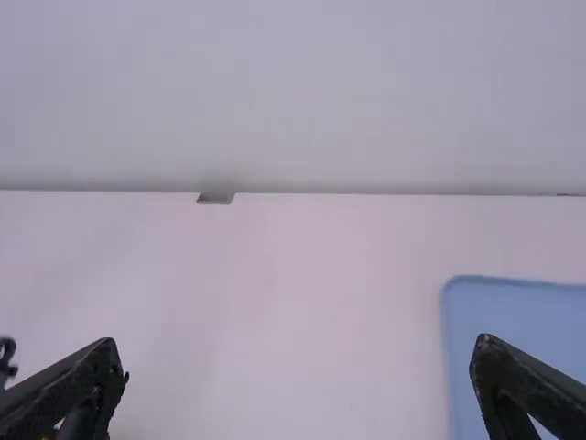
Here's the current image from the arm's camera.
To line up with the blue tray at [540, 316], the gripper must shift right.
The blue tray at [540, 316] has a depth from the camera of 410 mm.
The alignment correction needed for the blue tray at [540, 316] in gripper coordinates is 283 mm right and 202 mm down.
